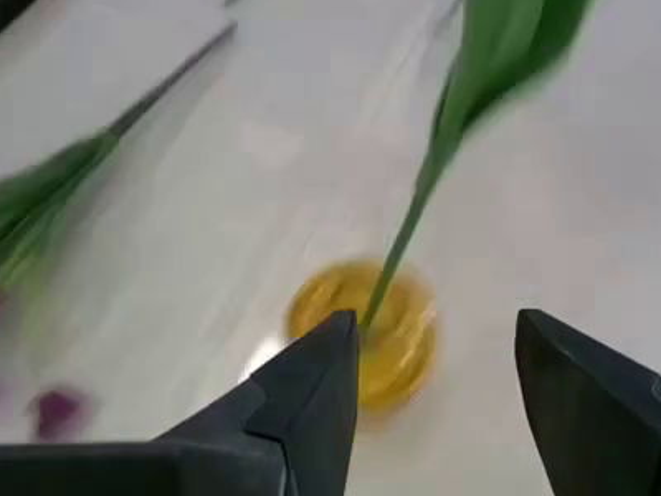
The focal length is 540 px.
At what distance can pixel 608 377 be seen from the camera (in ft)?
0.231

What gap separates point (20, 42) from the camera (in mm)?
393

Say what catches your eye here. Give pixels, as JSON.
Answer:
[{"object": "leafy green stem", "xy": [425, 189]}]

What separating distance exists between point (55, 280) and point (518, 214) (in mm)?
288

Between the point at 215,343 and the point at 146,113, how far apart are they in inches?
6.55

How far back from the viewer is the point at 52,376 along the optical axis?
0.306m

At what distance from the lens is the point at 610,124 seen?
37.5 centimetres

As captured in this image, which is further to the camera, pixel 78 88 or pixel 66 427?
pixel 78 88

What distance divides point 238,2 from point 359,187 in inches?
7.13

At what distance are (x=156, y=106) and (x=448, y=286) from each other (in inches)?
9.06

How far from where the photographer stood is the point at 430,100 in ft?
1.255

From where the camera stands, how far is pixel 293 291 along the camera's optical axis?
32.7cm

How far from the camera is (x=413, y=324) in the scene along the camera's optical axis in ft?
0.720

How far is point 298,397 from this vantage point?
0.230 ft

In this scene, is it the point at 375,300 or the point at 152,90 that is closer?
the point at 375,300

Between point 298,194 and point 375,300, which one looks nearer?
point 375,300

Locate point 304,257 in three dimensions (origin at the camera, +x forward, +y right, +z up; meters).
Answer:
(0.335, -0.015, -0.005)

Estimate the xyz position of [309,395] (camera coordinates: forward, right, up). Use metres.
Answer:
(0.070, -0.002, -0.019)
